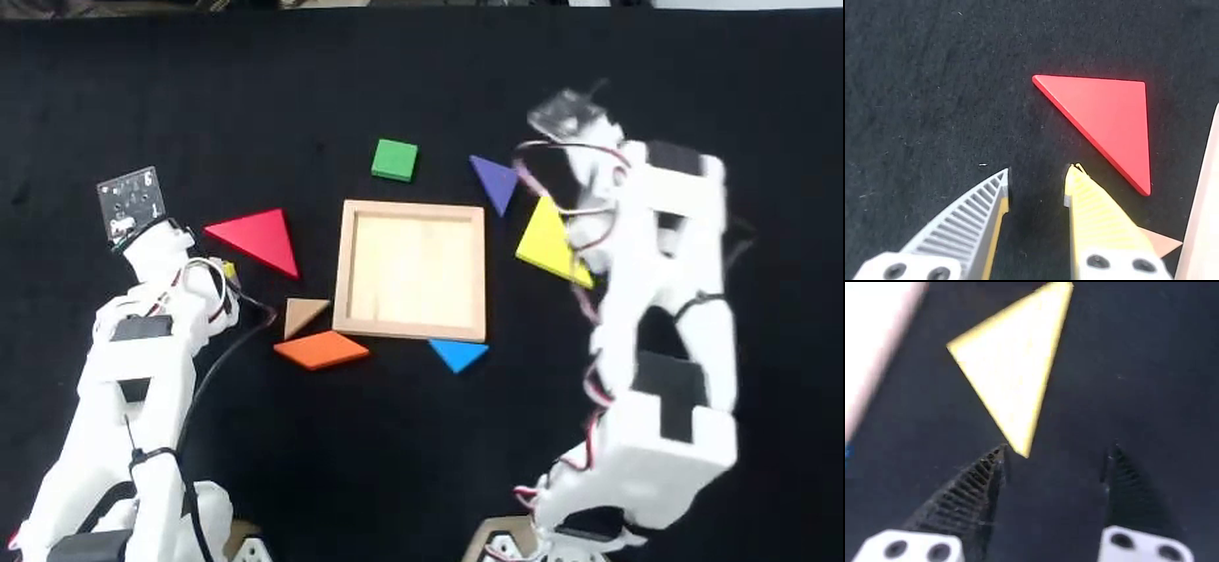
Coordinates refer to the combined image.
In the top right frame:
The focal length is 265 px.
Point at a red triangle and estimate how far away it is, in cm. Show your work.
Location: (1102, 122)
Edge pixels: (1087, 138), (1145, 83)
Span in pixels = sqrt((1145 - 1087)^2 + (138 - 83)^2) = 80 px
Real span: about 5.1 cm
Depth = focal length * real span / span in pixels = 265 * 5.1 / 80 = 16.9 cm
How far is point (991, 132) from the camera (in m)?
0.153
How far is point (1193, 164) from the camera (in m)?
0.165
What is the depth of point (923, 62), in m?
0.154
